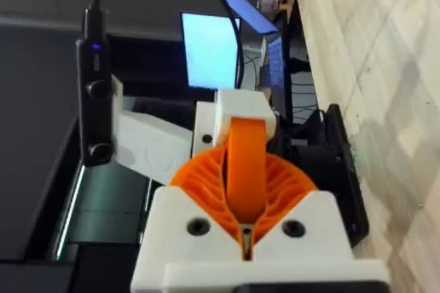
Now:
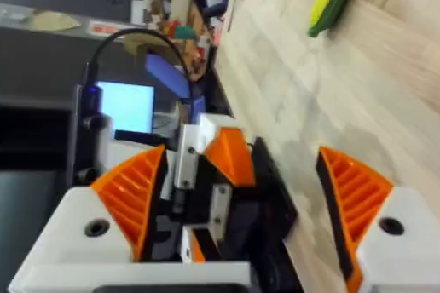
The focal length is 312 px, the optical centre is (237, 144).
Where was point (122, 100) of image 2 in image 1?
[206, 32]
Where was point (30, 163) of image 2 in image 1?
[133, 92]
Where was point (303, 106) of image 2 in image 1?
[397, 72]
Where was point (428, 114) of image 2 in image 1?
out of view
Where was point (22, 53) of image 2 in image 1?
out of view
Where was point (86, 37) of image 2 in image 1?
out of view
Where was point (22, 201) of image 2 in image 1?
hidden
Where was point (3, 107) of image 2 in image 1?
[111, 39]
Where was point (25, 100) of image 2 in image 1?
[127, 32]
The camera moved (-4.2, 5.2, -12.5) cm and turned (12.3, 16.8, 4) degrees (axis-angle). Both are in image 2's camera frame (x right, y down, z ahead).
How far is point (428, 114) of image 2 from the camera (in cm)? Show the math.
In image 1: out of view, so can't triangulate
Estimated depth: about 27.9 cm
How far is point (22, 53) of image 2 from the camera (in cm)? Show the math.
In image 1: out of view, so can't triangulate
Estimated depth: about 318.6 cm
